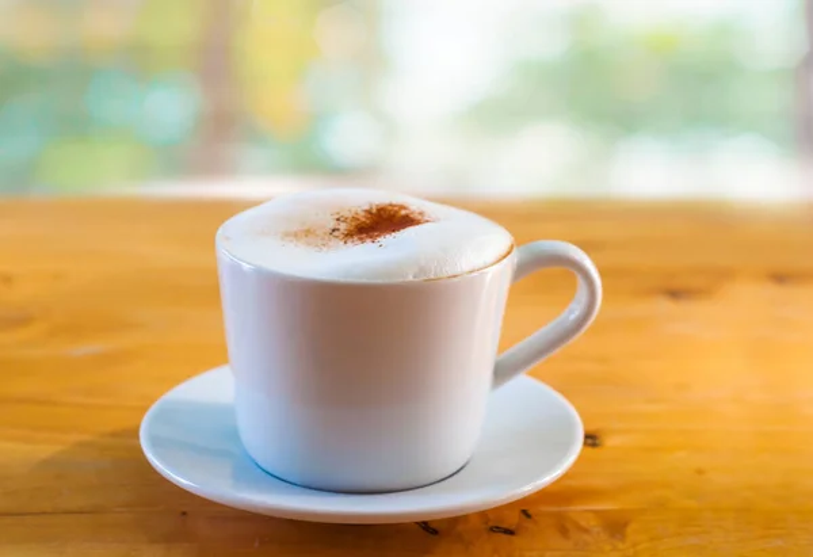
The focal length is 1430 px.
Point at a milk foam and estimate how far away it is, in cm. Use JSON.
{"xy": [361, 259], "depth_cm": 43.3}
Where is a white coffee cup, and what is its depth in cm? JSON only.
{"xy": [380, 366], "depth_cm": 43.7}
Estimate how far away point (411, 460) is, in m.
0.453
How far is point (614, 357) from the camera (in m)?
0.591
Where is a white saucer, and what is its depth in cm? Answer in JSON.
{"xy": [483, 484], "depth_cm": 45.3}
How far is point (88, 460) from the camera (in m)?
0.483
